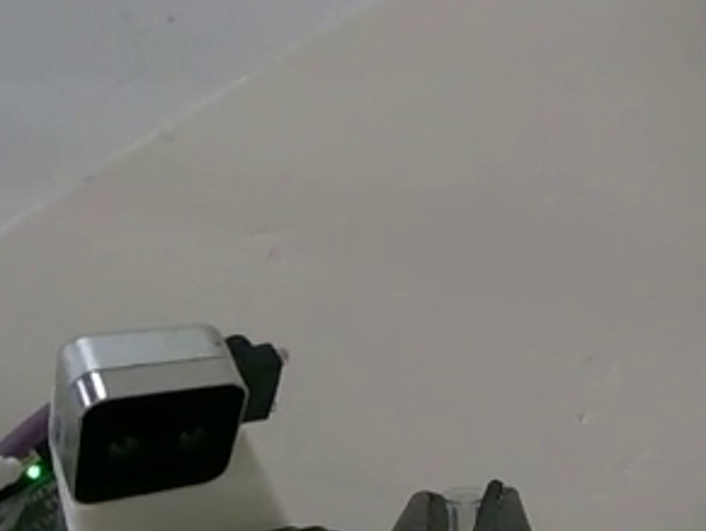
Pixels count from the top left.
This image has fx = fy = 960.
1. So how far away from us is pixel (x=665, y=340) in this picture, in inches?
31.3 inches
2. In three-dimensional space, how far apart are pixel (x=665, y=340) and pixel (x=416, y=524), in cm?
72.2 centimetres
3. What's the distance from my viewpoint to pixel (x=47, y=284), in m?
0.806 metres
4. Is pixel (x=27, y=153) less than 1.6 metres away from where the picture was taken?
Yes
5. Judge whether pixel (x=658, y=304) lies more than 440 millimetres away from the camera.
Yes
